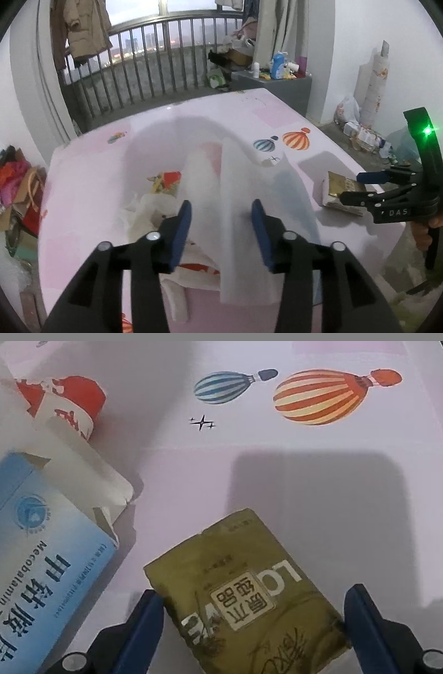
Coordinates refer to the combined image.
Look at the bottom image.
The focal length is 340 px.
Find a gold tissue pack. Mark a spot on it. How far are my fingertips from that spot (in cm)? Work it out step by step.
Where the fingertips would meet: at (252, 606), depth ≈ 12.9 cm
Gold tissue pack: at (255, 643), depth ≈ 10.6 cm
Ahead = object depth - fingertip depth = 10.6 - 12.9 = -2.3 cm
Right of the fingertips ≈ 0.1 cm
Down from the fingertips ≈ 0.7 cm
Total distance = √(ahead² + right² + down²) = √((-2.3)² + 0.1² + 0.7²) = 2.4 cm
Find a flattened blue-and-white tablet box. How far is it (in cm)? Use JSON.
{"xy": [2, 572], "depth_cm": 12.1}
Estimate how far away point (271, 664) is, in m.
0.102
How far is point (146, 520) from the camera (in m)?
0.188
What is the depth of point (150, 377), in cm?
27.3
